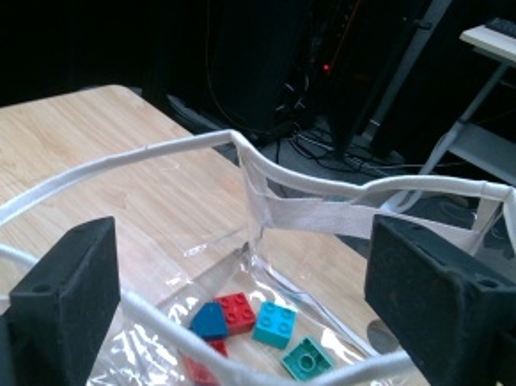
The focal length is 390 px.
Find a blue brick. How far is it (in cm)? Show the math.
Pixel: (210, 323)
Endpoints: (202, 306), (212, 338)
Span in the image = √((212 - 202)² + (338 - 306)²) = 34 px
Physical span ≈ 2.9 cm
Depth = focal length × physical span / span in the image = 390 × 2.9 / 34 = 33.3 cm
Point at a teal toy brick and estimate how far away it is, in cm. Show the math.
Pixel: (305, 362)
Endpoints: (293, 374), (321, 350)
Span in the image = √((321 - 293)² + (374 - 350)²) = 37 px
Physical span ≈ 3.2 cm
Depth = focal length × physical span / span in the image = 390 × 3.2 / 37 = 33.7 cm
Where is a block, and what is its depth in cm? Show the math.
Pixel: (275, 323)
Endpoints: (267, 344), (281, 307)
Span in the image = √((281 - 267)² + (344 - 307)²) = 40 px
Physical span ≈ 3.4 cm
Depth = focal length × physical span / span in the image = 390 × 3.4 / 40 = 33.1 cm
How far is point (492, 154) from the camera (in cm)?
163.6
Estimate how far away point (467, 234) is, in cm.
25.3
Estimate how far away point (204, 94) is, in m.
1.705
